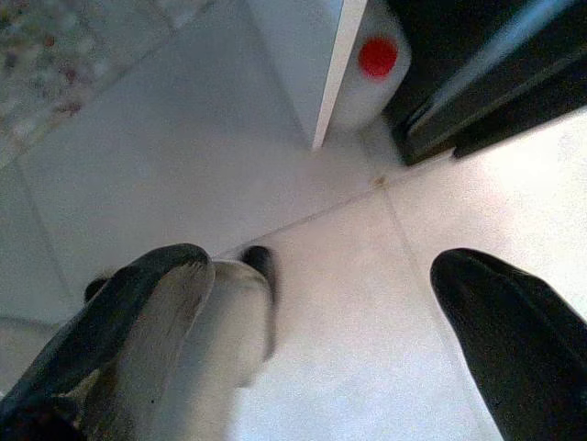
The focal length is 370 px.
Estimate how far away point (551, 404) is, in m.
0.063
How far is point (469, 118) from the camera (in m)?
0.405
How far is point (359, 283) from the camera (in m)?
0.634
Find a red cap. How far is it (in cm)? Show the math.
Location: (375, 60)
Edge pixels: (377, 37), (377, 78)
Size in the image = 78 - 37 = 41 px
Physical size ≈ 4.3 cm
Depth = focal length · physical size / size in the image = 370 · 4.3 / 41 = 38.8 cm
